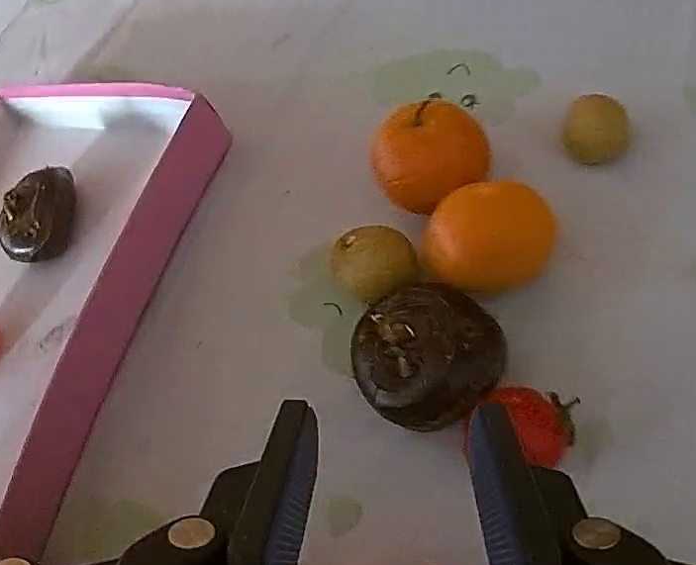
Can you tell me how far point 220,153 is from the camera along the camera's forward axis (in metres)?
0.256

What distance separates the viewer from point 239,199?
24.6cm

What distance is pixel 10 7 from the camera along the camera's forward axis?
0.471 metres

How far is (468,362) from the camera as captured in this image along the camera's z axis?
0.162 metres

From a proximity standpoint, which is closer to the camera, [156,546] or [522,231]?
[156,546]

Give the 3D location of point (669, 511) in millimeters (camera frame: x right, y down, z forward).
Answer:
(87, 65, 143)

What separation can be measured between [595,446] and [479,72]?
152 millimetres

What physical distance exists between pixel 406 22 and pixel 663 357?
185 mm

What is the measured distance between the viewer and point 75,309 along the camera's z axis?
9.68 inches

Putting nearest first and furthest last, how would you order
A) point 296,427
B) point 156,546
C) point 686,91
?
point 156,546 < point 296,427 < point 686,91

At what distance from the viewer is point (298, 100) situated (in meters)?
0.260

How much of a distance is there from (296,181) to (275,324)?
61mm

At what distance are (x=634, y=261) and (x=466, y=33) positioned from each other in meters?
0.128

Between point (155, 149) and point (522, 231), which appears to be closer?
point (522, 231)

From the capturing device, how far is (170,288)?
9.35 inches

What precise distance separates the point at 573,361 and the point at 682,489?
0.168 feet

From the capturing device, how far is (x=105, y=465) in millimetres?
211

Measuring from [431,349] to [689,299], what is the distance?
83mm

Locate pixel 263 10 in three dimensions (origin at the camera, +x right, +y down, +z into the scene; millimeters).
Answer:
(-47, -145, 301)

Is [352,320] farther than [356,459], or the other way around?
[352,320]

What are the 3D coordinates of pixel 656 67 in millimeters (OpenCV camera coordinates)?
(119, -83, 203)

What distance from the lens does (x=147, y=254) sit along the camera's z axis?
9.02 inches

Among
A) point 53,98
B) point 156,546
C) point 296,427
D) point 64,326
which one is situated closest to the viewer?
point 156,546
